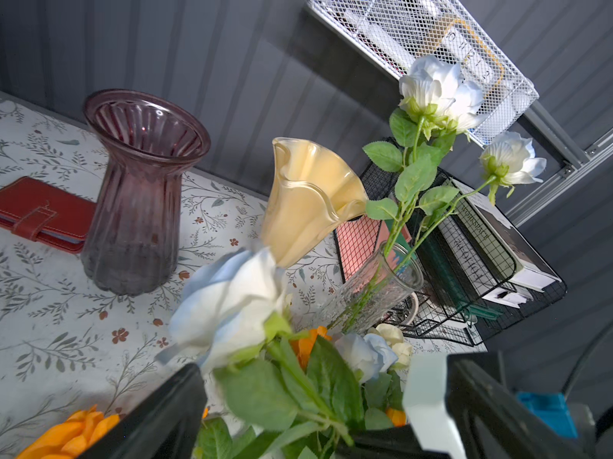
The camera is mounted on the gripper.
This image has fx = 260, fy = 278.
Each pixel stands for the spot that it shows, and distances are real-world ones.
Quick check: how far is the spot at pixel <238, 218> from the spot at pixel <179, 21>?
314 millimeters.
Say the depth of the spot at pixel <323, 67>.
473 millimeters.
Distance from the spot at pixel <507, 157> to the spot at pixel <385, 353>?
327 millimeters.
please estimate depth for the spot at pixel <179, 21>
424 millimeters.
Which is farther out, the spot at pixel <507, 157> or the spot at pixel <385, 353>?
The spot at pixel <385, 353>.
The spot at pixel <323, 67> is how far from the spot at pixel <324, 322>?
427 millimeters.
